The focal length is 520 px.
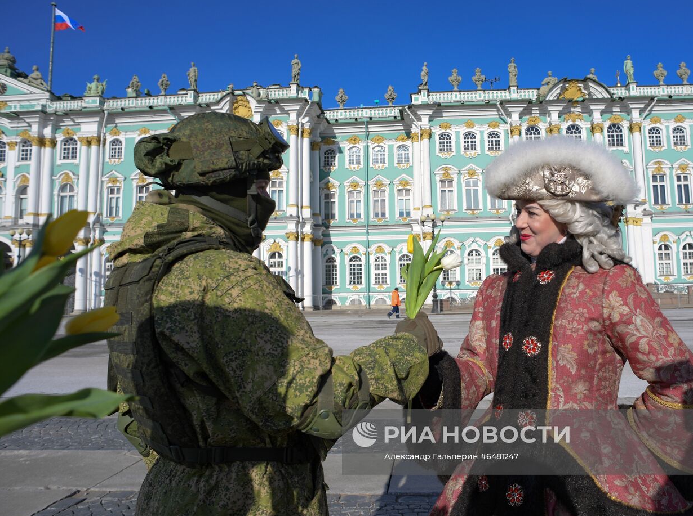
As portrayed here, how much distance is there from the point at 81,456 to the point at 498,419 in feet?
13.7

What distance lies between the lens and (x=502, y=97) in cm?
3354

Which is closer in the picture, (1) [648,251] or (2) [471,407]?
(2) [471,407]

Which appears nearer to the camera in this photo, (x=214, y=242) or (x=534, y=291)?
(x=214, y=242)

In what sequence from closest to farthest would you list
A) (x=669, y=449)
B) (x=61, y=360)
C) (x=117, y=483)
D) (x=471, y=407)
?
(x=669, y=449) < (x=471, y=407) < (x=117, y=483) < (x=61, y=360)

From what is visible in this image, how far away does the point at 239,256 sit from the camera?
1565mm

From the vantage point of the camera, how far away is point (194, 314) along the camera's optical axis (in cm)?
146

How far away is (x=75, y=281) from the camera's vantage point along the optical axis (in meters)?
30.4

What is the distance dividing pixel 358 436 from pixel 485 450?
212 centimetres

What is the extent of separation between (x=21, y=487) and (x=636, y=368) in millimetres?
4331

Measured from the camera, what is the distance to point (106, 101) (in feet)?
116

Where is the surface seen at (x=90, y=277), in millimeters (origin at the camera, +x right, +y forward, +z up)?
(-15601, 32279, -1198)

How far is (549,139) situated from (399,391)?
1361 millimetres

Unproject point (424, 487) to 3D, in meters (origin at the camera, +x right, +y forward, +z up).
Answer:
(0.59, 3.92, -1.72)

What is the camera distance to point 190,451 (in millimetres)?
1561

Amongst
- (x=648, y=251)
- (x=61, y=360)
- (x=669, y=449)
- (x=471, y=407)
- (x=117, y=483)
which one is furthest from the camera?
(x=648, y=251)

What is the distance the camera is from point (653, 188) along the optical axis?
32.0 meters

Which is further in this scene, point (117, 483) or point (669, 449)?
point (117, 483)

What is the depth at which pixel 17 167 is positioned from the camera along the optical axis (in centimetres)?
3442

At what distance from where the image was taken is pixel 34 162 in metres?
34.0

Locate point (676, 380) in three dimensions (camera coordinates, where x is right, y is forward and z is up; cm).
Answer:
(115, 179, -43)

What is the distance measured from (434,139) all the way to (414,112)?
6.95 feet

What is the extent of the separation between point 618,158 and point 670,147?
119 feet
